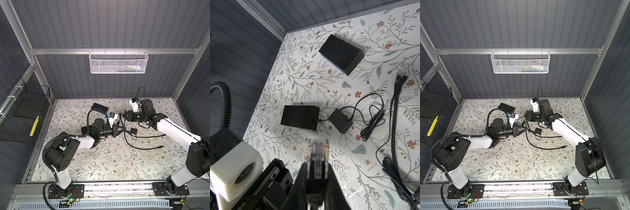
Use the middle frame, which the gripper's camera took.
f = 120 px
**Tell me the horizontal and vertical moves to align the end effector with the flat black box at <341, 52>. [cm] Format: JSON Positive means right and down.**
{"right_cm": 7.6, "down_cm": -5.4}

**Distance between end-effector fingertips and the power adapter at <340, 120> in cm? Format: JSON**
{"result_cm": 19.9}

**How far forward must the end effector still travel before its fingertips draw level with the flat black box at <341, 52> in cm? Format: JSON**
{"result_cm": 30.3}

